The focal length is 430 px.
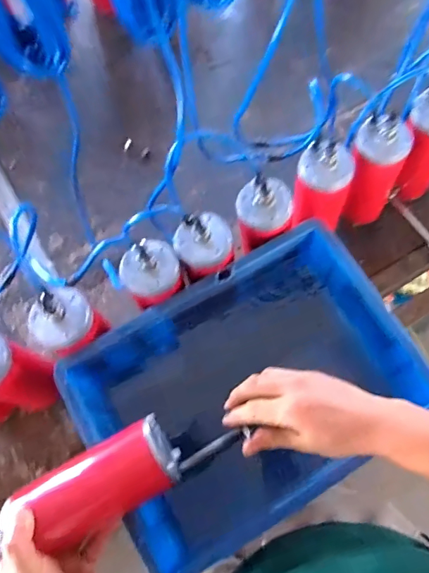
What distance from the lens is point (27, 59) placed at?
1.427 feet

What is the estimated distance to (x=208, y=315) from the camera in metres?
0.60

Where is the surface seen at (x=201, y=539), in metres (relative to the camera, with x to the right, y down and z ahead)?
(-0.017, 0.326, 0.520)

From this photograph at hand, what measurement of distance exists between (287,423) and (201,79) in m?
0.69

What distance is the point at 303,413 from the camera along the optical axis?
1.312ft

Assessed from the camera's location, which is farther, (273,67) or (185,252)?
(273,67)

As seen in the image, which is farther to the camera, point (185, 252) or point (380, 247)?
point (380, 247)

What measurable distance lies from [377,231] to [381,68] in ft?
1.29

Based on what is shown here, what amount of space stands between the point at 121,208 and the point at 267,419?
0.52m

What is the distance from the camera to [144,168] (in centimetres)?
83.0

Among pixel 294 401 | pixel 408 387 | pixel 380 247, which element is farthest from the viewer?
pixel 380 247

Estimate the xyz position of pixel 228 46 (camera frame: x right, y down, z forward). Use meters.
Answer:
(0.032, -0.469, 0.899)

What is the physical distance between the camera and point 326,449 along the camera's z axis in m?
0.40

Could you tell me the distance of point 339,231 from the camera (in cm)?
75.3

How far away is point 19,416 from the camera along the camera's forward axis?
65.9cm

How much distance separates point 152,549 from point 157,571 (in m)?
0.03

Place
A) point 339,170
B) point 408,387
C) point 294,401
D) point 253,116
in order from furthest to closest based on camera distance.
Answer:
point 253,116
point 339,170
point 408,387
point 294,401

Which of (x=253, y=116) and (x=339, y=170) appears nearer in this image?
(x=339, y=170)

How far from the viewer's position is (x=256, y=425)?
422 mm

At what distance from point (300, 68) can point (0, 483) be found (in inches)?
32.58

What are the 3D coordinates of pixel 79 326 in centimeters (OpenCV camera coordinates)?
(-16.2, 5.0, 52.5)

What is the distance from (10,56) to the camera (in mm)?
426

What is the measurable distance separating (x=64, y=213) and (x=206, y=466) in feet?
1.66
